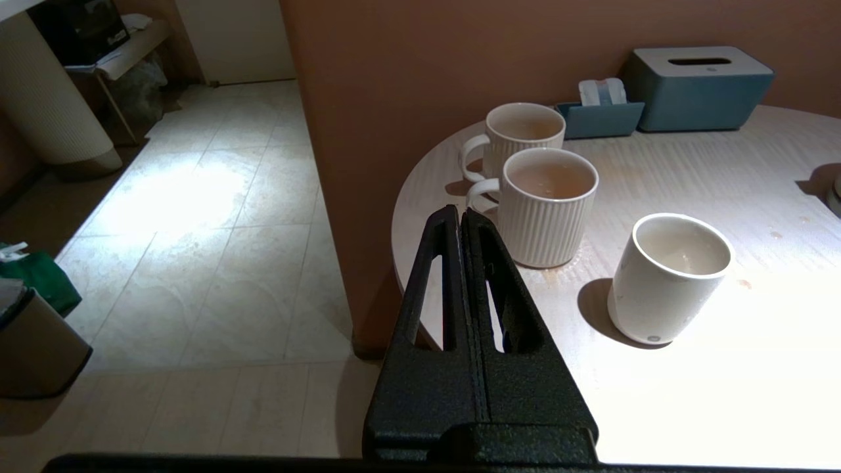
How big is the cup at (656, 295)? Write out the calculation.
Actual size ≈ 11.7 cm
Endpoints: (634, 339), (695, 219)
Size in the image = sqrt((695 - 634)^2 + (339 - 219)^2) = 135 px
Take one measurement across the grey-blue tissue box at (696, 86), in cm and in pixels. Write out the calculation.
Actual size ≈ 13.2 cm
Endpoints: (696, 47), (698, 129)
Size in the image = sqrt((698 - 696)^2 + (129 - 47)^2) = 82 px
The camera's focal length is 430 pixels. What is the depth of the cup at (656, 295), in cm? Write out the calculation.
Depth = focal length * actual size / size in the image = 430 * 11.7 / 135 = 37.3 cm
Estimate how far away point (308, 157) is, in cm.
198.0
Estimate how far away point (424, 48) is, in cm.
66.8
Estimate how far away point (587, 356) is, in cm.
38.6
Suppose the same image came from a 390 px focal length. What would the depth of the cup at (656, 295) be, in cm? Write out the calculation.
Depth = focal length * actual size / size in the image = 390 * 11.7 / 135 = 33.8 cm
